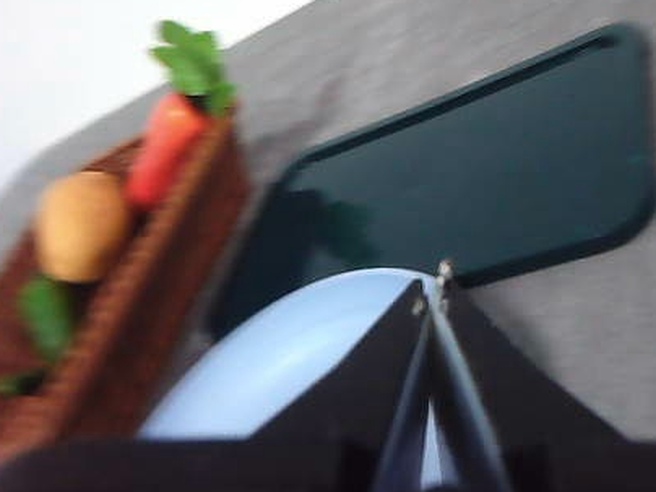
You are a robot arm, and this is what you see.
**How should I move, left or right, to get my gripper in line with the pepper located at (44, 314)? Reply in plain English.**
Relative to the end effector, the pepper located at (44, 314) falls on the left.

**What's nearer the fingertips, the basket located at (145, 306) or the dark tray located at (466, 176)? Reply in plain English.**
Comparing distances from the fingertips to the basket located at (145, 306) and to the dark tray located at (466, 176), the shorter one belongs to the dark tray.

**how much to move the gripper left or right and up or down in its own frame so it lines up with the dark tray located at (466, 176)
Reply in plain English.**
The in-plane displacement from the gripper axis to the dark tray located at (466, 176) amounts to 0.8 in right and 3.0 in down.

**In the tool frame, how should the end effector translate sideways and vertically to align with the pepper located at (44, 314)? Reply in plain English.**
To line the gripper up with the pepper located at (44, 314) in its own frame, it should move 9.5 in left and 7.3 in down.

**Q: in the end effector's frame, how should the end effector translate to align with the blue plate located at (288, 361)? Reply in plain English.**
In the plane normal to the approach direction, the tool must move to align with the blue plate located at (288, 361) by 2.7 in left and 5.7 in down.

